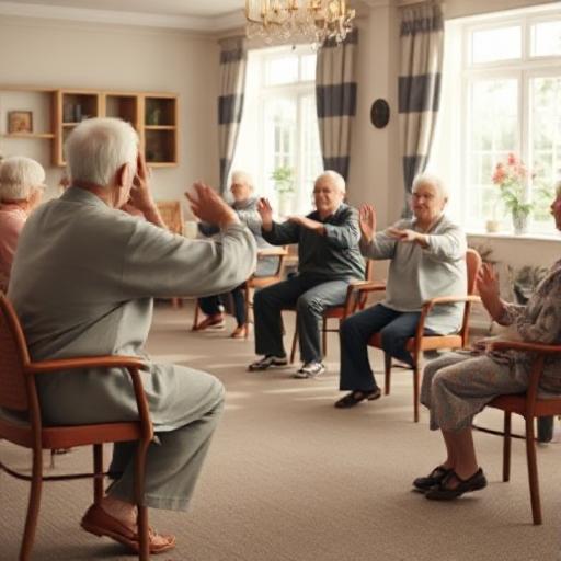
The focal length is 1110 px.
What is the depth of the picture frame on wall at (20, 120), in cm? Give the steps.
Opposite edges: (7, 121), (32, 121)
Physical size ≈ 25.4 cm
Size in the image = 32 - 7 = 25 px
Distance from the camera = focal length · physical size / size in the image = 1110 · 25.4 / 25 = 1127.8 cm
